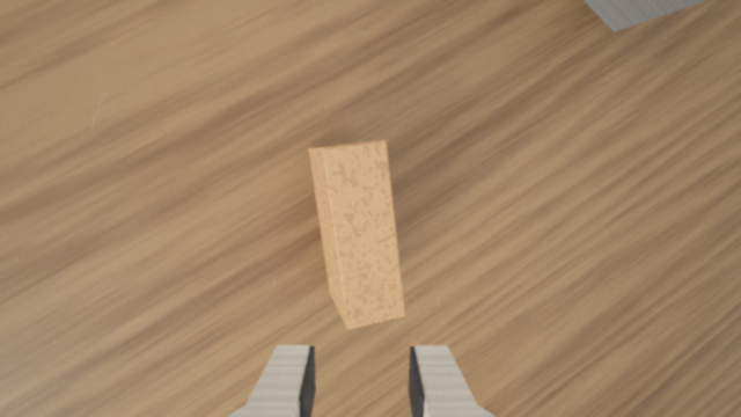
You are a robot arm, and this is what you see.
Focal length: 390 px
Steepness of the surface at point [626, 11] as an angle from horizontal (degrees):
90
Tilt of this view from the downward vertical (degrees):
17
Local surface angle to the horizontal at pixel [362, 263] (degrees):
0
